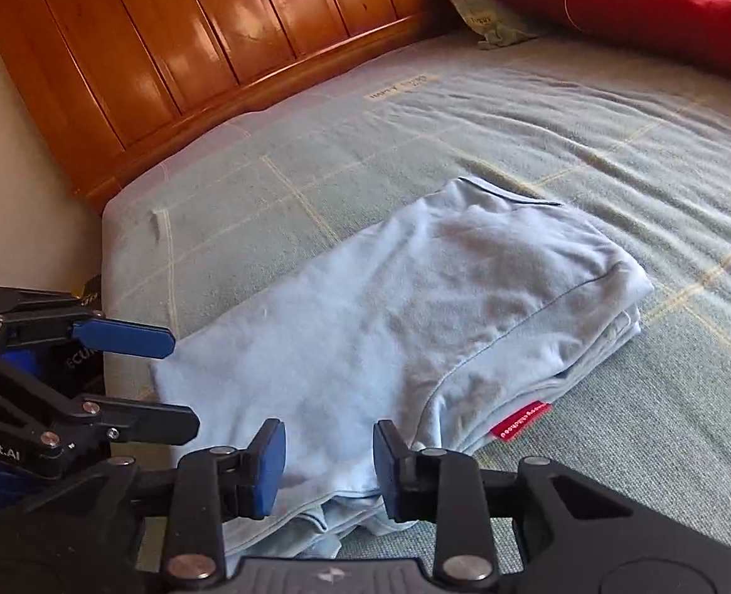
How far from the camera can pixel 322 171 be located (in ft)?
1.597

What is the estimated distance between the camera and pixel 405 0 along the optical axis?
87.9 cm

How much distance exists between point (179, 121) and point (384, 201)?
59.5 cm

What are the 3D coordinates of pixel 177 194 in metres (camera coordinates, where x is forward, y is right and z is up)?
(0.593, -0.256, 0.144)

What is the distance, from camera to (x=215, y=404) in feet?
0.805

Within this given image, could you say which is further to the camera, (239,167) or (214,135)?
(214,135)

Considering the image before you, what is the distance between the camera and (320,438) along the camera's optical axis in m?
0.214

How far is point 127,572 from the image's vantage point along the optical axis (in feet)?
0.158

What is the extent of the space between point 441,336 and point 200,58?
2.561 ft

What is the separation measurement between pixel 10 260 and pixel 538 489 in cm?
112.2

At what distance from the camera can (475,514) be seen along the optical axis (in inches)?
2.75

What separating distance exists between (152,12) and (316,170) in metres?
0.549

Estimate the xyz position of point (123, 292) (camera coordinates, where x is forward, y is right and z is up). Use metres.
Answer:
(0.442, -0.254, 0.007)

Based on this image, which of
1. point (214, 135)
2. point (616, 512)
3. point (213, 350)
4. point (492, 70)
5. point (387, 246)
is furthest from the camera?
point (214, 135)

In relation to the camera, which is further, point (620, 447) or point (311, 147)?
point (311, 147)

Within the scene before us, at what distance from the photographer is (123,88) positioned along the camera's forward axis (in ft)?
2.346

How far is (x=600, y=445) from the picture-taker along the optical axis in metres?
0.187

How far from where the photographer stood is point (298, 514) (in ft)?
0.567

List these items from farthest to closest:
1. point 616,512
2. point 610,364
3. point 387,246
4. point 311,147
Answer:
point 311,147, point 387,246, point 610,364, point 616,512

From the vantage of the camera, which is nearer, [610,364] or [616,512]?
[616,512]

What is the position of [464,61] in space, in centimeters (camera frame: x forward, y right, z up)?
(71.6, 17.4, 40.4)

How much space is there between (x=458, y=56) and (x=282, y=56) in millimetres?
344

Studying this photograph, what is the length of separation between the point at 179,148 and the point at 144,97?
12.5cm
